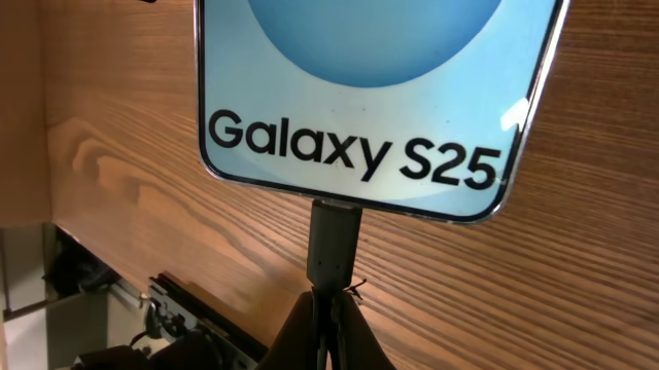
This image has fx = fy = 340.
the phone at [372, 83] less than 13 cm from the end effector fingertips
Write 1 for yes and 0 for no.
1
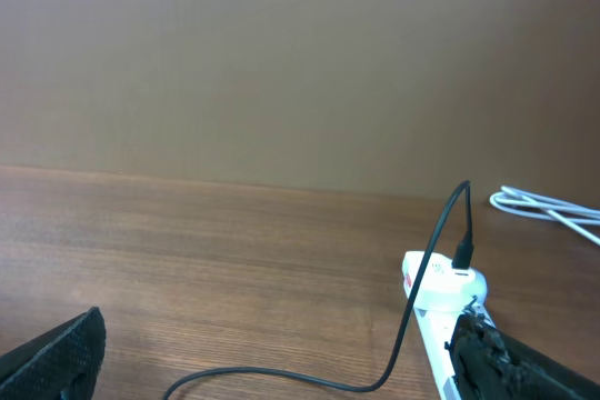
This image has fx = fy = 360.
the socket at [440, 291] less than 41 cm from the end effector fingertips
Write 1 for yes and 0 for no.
1
